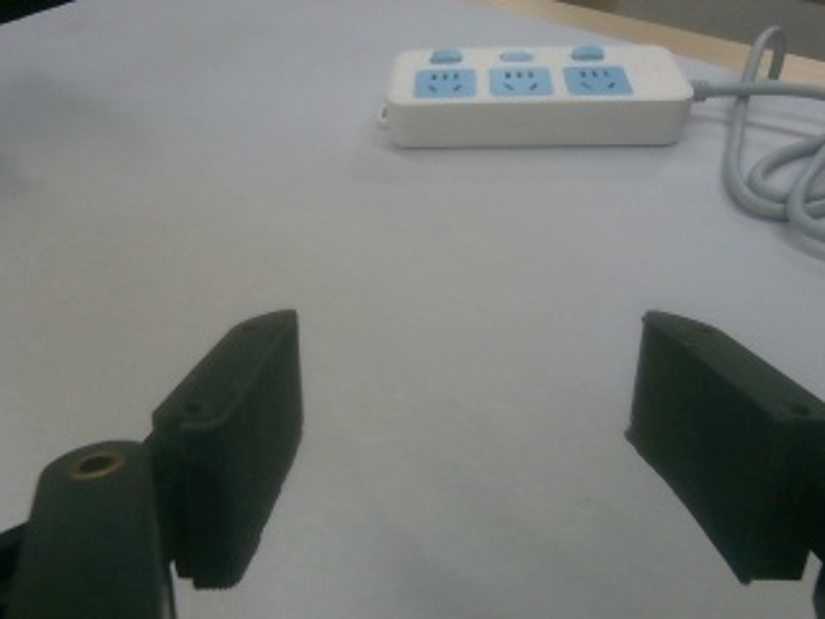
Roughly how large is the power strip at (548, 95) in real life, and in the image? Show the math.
True span ≈ 16.3 cm
Opposite edges: (387, 99), (691, 92)
Span in the image = √((691 - 387)² + (99 - 92)²) = 304 px
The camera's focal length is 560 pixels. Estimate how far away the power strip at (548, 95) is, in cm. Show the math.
Depth = focal length · true span / span in the image = 560 · 16.3 / 304 = 30.0 cm
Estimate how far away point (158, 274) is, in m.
0.265
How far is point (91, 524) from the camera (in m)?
0.055
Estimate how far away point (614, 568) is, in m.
0.168
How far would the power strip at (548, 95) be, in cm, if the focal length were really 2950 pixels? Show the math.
Depth = focal length · true span / span in the image = 2950 · 16.3 / 304 = 158.2 cm
